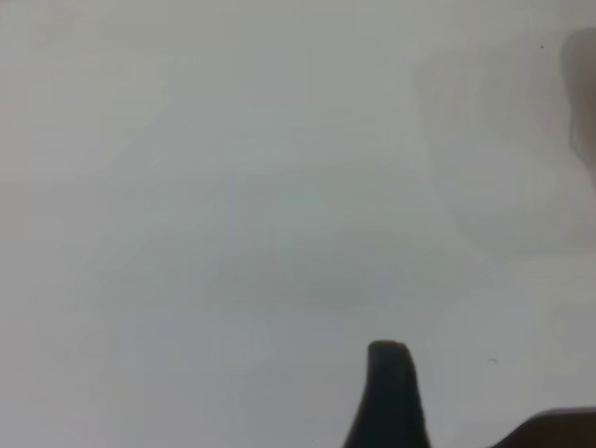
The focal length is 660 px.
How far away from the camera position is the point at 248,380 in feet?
1.58

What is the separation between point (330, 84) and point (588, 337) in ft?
0.99

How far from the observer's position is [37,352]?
50.3 cm

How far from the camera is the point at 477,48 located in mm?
611

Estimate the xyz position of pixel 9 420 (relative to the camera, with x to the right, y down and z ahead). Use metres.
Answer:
(-0.205, 0.140, 0.482)

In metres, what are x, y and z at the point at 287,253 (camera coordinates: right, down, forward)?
(-0.009, 0.024, 0.528)

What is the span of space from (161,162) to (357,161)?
168mm

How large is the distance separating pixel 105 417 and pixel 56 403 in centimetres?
3.8

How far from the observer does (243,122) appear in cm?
58.9

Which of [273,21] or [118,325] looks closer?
[118,325]

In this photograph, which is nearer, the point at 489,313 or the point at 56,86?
the point at 489,313

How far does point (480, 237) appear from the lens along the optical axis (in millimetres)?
523

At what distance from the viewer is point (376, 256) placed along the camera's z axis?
52.2 centimetres

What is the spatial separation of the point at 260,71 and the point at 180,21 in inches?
3.98

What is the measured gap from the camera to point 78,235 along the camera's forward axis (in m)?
0.55

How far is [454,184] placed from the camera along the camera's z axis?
0.55 m

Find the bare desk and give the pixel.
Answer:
(231, 182)
